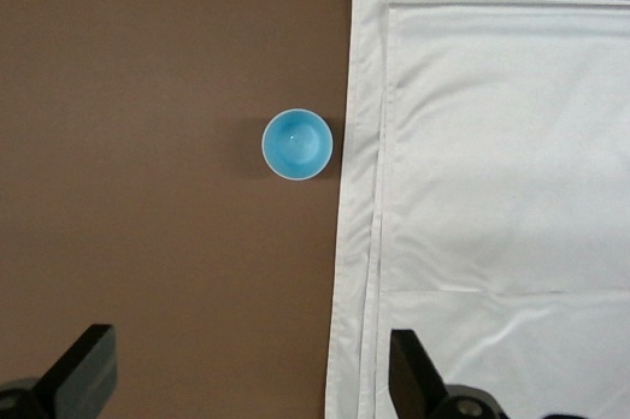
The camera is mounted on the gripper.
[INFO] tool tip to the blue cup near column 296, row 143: 42.9 cm
